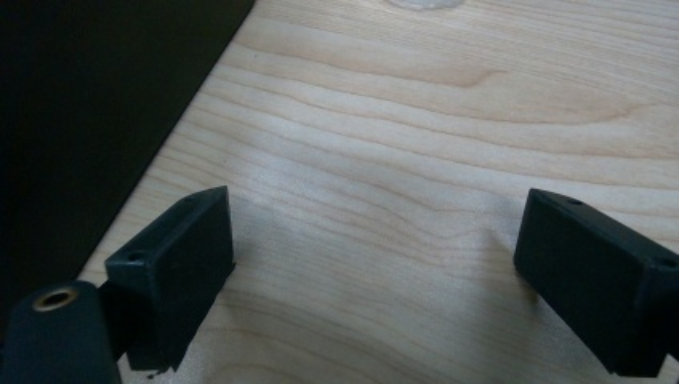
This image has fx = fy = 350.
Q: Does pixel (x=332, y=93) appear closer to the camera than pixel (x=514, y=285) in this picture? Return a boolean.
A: false
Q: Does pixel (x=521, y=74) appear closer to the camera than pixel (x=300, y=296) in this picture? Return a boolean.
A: false
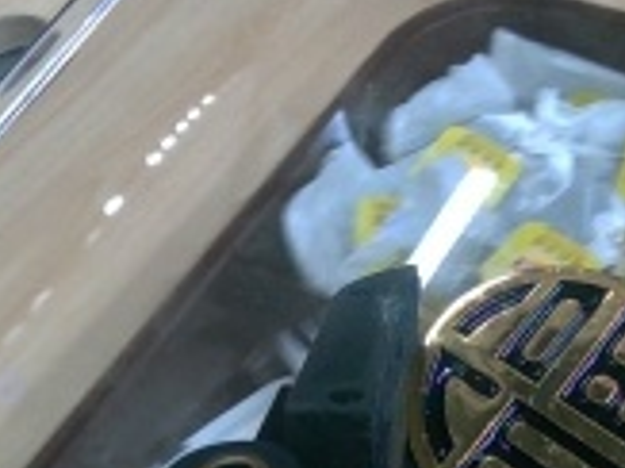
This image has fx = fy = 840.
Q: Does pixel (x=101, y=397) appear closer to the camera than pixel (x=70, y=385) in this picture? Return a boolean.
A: true
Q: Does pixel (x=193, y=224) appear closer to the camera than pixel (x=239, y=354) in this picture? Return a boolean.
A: false
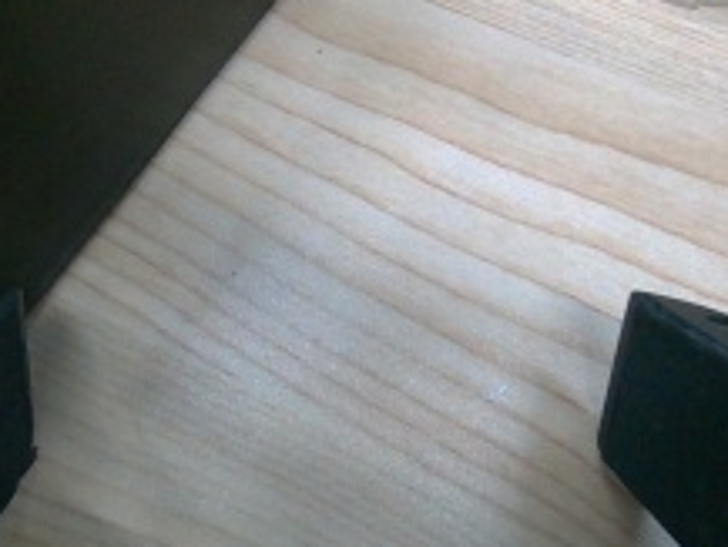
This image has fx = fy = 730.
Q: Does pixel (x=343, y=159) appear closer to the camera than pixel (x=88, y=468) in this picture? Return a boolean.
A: false
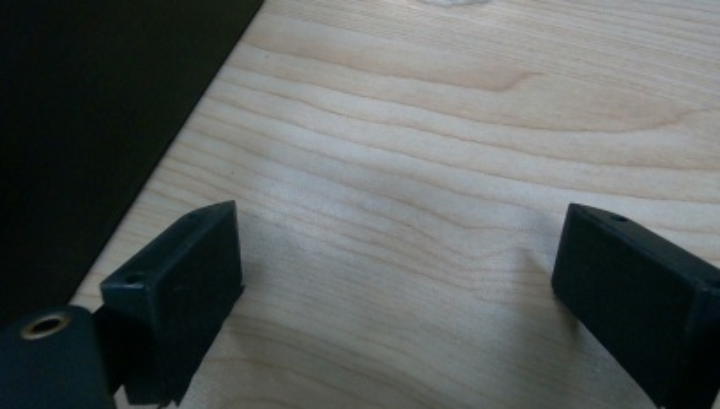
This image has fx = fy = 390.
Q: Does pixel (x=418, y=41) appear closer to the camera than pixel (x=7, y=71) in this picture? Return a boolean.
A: false
